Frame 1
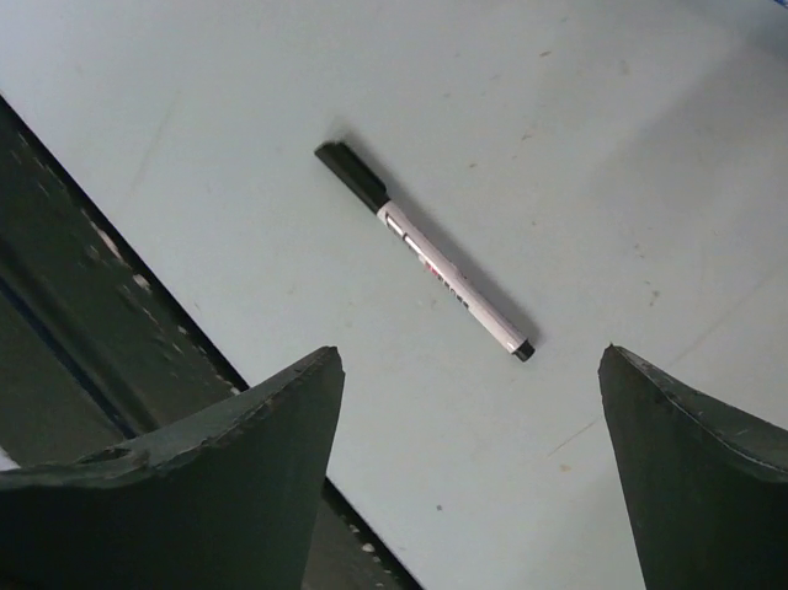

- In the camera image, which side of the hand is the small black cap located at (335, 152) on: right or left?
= left
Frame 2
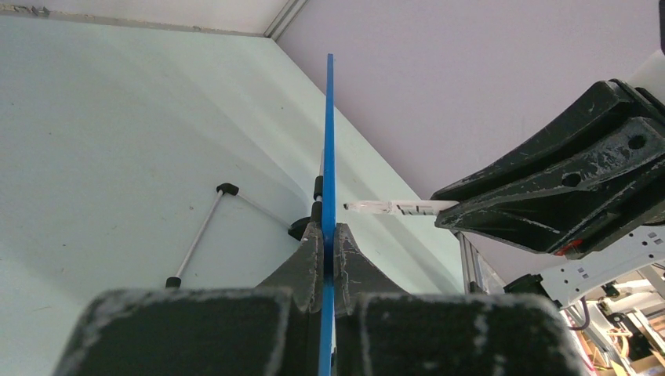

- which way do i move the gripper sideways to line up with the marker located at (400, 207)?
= right
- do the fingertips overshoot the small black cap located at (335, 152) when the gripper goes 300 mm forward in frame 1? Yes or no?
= yes
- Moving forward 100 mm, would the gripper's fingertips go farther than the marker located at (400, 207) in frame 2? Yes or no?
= yes
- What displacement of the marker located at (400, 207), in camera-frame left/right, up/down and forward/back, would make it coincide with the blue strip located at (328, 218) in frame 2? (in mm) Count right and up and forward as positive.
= [-46, 0, -82]
